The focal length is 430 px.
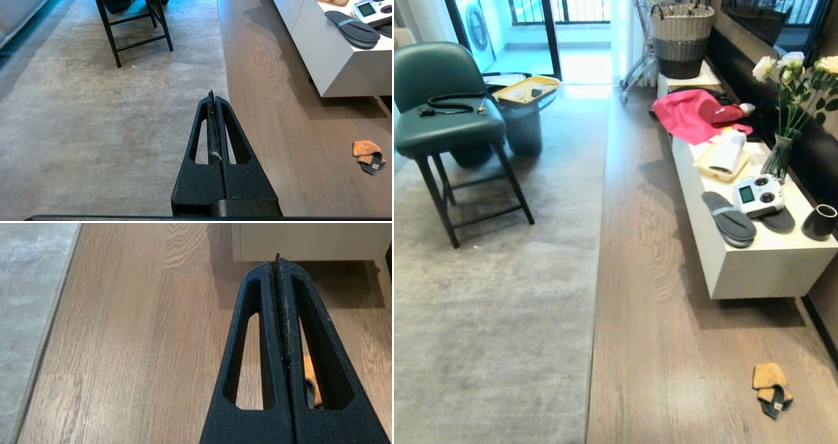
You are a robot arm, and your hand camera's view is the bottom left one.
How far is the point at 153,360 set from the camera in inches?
41.76

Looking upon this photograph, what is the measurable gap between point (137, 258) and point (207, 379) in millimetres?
432

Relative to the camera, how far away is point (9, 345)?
1.12 meters

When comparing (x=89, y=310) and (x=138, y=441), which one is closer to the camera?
(x=138, y=441)

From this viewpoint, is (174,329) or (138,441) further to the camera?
(174,329)

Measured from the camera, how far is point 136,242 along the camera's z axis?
1.27 meters

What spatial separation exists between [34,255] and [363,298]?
951 mm

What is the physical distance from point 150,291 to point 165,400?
1.055 feet

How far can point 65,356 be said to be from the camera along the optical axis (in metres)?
1.09

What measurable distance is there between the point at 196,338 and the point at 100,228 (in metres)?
0.50

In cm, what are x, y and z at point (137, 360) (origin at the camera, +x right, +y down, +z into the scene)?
(-14.1, 6.1, 106.5)

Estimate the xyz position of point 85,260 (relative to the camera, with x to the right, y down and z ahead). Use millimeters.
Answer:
(-321, -217, 1250)

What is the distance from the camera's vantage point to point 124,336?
1.10 meters

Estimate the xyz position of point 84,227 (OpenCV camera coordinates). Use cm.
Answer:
(-34.6, -33.2, 131.7)

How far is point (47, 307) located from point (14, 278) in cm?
15.7

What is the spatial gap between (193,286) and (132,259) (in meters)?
0.21

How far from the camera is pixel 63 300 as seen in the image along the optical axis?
1.18m

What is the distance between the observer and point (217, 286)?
1160 millimetres

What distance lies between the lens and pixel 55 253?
126.9 centimetres

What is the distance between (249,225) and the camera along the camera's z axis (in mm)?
950
